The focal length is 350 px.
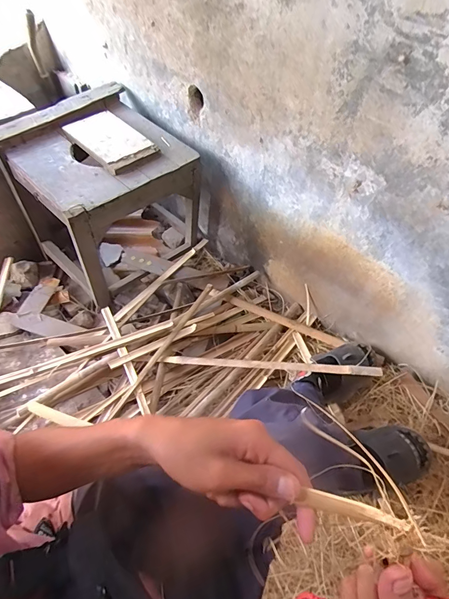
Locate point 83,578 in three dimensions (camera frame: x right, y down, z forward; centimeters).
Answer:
(-12.7, 25.2, 31.3)

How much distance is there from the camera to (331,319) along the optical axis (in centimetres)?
111.8

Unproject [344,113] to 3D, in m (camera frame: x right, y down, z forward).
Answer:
(0.242, -0.375, 0.715)

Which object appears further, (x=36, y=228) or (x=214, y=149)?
(x=36, y=228)

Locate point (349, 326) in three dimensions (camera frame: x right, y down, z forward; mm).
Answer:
(387, 83, 1091)

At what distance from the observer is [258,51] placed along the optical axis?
30.18 inches

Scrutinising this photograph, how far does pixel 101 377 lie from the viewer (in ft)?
3.254

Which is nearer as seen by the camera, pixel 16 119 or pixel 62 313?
pixel 16 119

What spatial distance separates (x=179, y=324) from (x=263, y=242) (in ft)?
1.222

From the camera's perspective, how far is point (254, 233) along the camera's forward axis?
3.722 feet

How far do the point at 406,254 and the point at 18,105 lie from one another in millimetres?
1332

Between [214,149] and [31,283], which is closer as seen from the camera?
[214,149]

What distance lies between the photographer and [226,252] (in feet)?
4.308

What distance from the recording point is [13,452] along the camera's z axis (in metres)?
0.395

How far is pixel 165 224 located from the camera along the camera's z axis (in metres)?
1.405

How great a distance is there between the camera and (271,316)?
3.792 feet

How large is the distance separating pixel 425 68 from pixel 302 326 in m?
0.727

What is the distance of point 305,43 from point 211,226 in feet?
2.181

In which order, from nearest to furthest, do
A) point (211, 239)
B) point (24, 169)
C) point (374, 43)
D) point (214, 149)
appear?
point (374, 43) → point (24, 169) → point (214, 149) → point (211, 239)

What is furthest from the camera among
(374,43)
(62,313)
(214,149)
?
(62,313)

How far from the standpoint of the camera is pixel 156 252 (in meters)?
1.319

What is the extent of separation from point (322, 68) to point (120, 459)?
2.482 feet

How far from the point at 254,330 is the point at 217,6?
2.713ft
